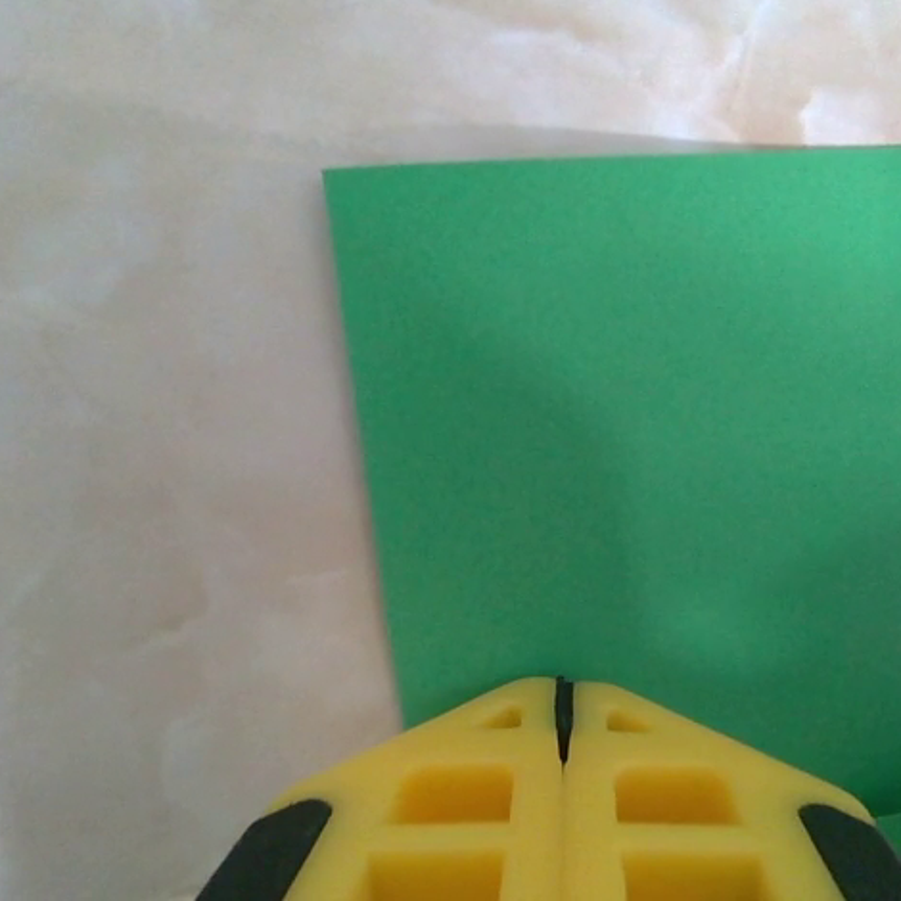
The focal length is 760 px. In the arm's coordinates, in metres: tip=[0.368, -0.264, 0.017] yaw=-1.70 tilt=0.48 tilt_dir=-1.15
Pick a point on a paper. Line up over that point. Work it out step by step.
Paper: pixel (687, 422)
Spot straight below the gripper: (557, 713)
Error right in the picture ≈ 0.016 m
Error up in the picture ≈ 0.036 m
Picture right, in the arm's axes = (cos(yaw), sin(yaw)) = (cos(-1.70), sin(-1.70)) = (-0.129, -0.992)
Picture up, in the arm's axes = (-sin(yaw), cos(yaw)) = (0.992, -0.129)
Move = error right × picture right + error up × picture up = 0.016 × (-0.129, -0.992) + 0.036 × (0.992, -0.129) = (0.034, -0.021) m
Goal = tip + move = (0.368, -0.264) + (0.034, -0.021) = (0.402, -0.285) m
Length of the move = √(0.034² + (-0.021)²) = 0.040 m
Lined up already (within 0.02 m)? 0.040 ≥ 0.02, so no
